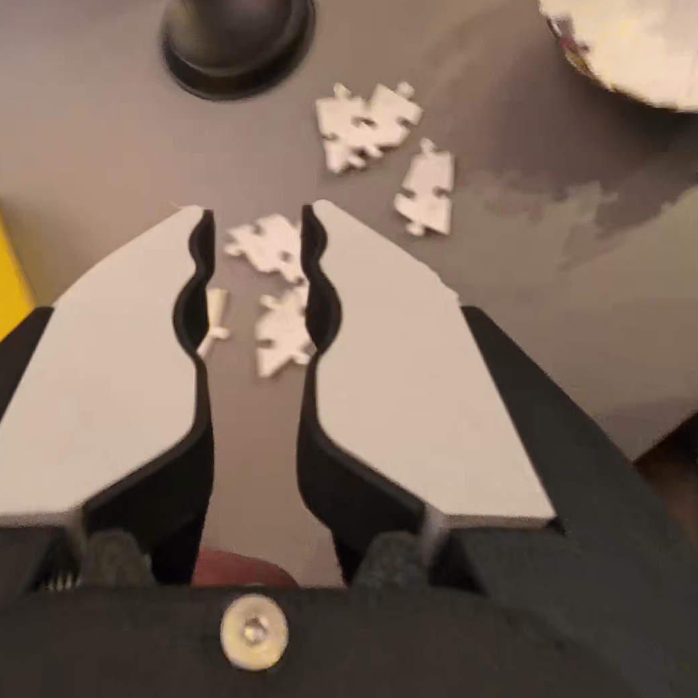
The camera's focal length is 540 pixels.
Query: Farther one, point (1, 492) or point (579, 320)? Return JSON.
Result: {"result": "point (579, 320)"}
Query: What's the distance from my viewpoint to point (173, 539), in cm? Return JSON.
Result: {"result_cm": 23.6}
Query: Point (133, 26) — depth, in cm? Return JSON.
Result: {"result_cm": 27.7}
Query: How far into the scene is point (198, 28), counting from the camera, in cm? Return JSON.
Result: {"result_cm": 26.0}
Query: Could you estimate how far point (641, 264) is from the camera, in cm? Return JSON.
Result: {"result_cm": 25.0}
